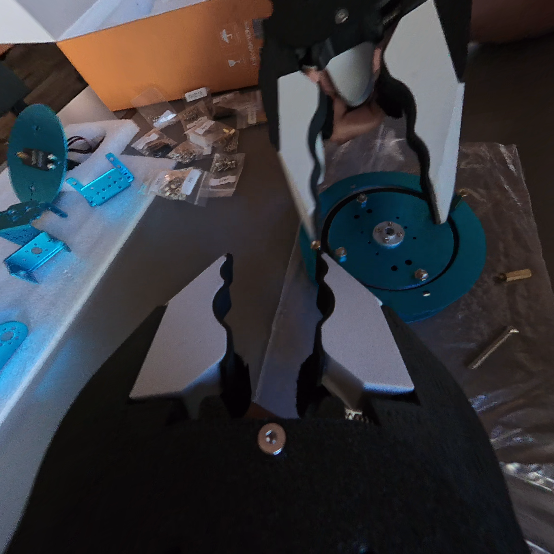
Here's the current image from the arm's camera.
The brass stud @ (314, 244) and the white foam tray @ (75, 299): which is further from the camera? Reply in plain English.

Out of the brass stud @ (314, 244) and the white foam tray @ (75, 299), the one further from the camera is the white foam tray.

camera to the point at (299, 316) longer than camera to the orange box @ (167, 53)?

No.

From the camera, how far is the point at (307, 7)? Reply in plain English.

Along the camera's viewing axis, the point at (307, 7) is 12.5cm out.

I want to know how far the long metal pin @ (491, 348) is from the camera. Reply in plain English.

The long metal pin @ (491, 348) lies at roughly 14.1cm from the camera.

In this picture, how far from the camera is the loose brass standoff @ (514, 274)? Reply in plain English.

Measured from the camera, the loose brass standoff @ (514, 274) is 15.7cm away.

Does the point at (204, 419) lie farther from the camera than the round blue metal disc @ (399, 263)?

No.

